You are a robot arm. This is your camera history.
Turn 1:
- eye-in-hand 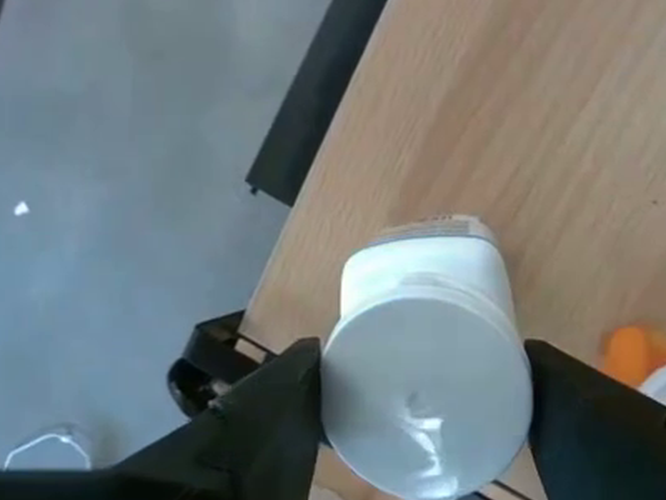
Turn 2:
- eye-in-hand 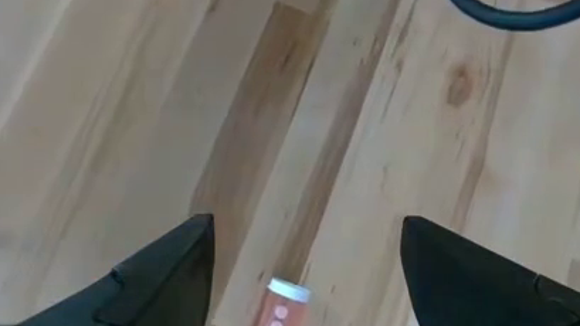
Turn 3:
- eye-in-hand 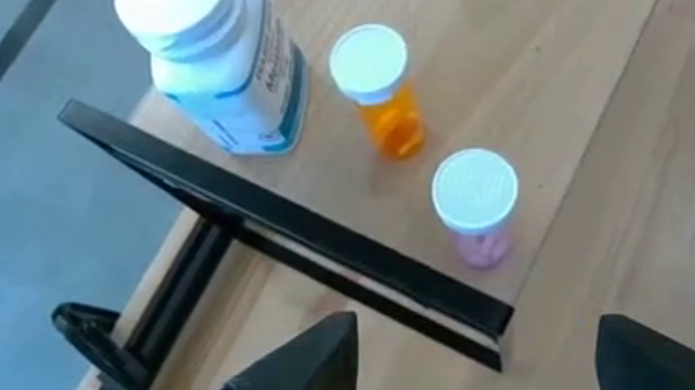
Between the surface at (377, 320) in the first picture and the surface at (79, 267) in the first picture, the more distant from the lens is the surface at (79, 267) in the first picture.
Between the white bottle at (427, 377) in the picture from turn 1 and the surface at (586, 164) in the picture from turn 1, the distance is 10.8 centimetres.
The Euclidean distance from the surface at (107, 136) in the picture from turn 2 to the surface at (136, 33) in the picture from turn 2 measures 7.8 centimetres.
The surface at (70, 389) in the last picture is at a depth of 135.2 centimetres.
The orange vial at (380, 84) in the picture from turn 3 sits 20.1 centimetres from the camera.
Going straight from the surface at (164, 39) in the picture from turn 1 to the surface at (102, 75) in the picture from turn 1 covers 13.3 centimetres.
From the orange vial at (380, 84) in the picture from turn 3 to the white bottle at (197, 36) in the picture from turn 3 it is 6.1 centimetres.
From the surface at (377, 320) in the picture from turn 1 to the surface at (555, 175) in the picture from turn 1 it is 10.4 centimetres.
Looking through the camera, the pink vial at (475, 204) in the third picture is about 18.0 centimetres away.
